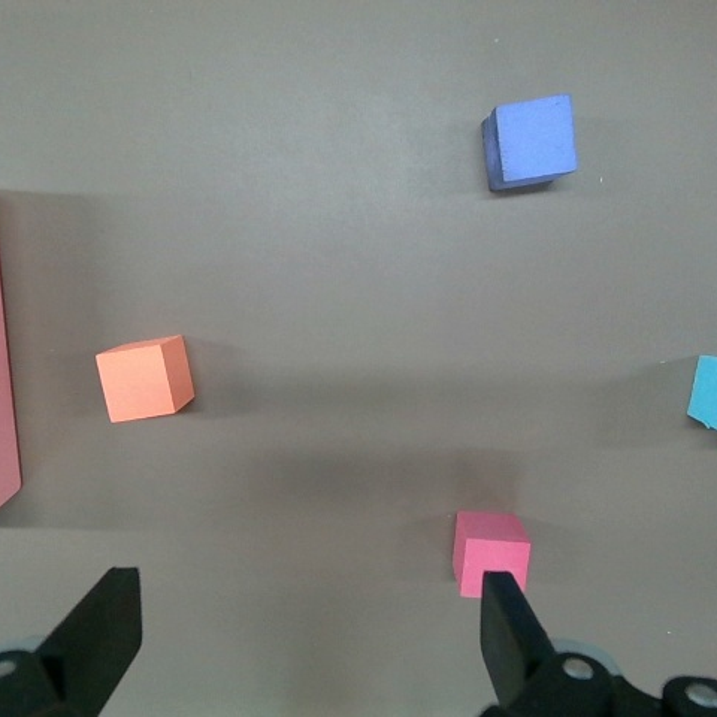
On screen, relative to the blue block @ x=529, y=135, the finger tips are lower.
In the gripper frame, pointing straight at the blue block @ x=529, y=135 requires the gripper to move up.
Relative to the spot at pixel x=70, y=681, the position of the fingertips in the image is higher.
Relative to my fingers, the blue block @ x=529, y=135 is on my right.
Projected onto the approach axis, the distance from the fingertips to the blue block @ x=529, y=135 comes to 311 millimetres.
